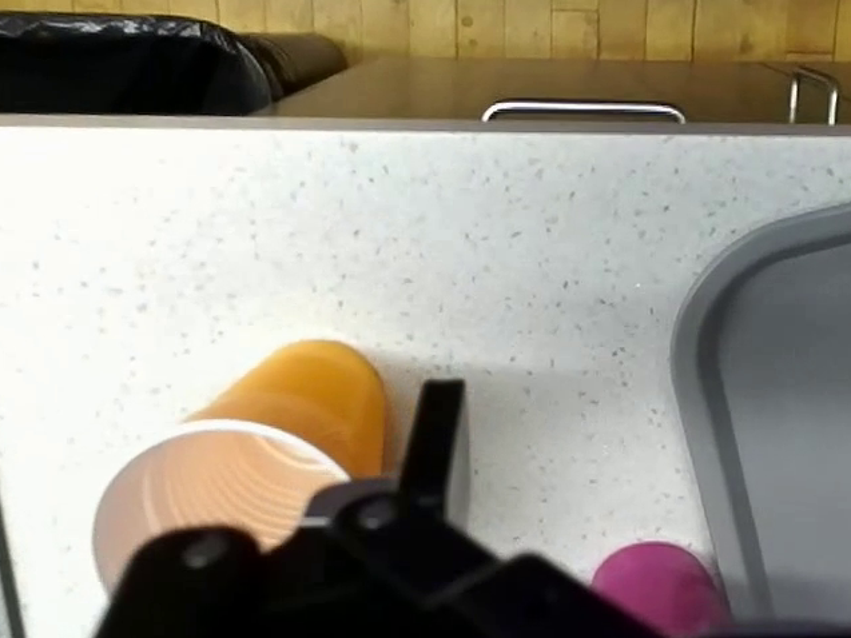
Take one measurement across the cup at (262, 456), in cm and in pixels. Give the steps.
Physical span ≈ 12.7 cm
Edge pixels: (98, 569), (380, 377)
Span in pixels = √((380 - 98)² + (569 - 377)²) = 341 px
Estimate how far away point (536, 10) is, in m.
1.194
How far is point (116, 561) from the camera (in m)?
0.312
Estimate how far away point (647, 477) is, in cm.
42.5
